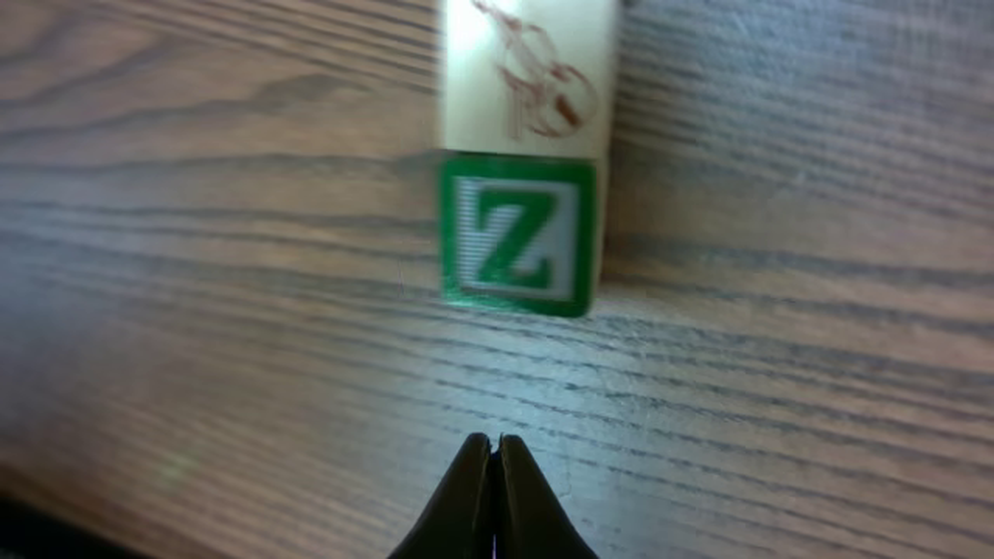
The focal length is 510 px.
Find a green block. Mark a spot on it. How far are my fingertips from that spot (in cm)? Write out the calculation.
Where the fingertips would meet: at (491, 462), depth ≈ 9.5 cm
Green block: at (519, 201), depth ≈ 9.3 cm
Forward = object depth − fingertip depth = 9.3 − 9.5 = -0.2 cm
Right of the fingertips ≈ 0.5 cm
Down from the fingertips ≈ -4.9 cm
Straight-line distance = √(forward² + right² + down²) = √((-0.2)² + 0.5² + (-4.9)²) = 4.9 cm
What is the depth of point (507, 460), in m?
0.08
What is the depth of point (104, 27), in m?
0.14
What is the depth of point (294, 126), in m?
0.13
